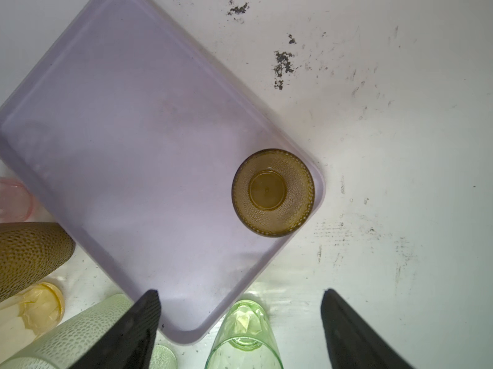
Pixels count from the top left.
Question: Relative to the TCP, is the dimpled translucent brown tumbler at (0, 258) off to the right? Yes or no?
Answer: No

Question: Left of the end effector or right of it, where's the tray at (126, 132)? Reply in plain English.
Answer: The answer is left.

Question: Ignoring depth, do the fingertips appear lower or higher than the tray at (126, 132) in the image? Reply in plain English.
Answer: In the image, the fingertips appear lower than the tray at (126, 132).

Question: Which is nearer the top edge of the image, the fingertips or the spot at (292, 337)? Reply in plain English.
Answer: The fingertips are nearer the top of the image than the spot at (292, 337).

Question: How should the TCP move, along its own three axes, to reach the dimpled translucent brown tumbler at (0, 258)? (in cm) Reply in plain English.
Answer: Move the gripper 21.5 cm left, 5.5 cm down and 7.8 cm forward.

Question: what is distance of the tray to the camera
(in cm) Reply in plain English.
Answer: That's 27.2 cm.

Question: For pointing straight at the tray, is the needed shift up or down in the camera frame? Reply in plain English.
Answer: Up, as the camera sees it.

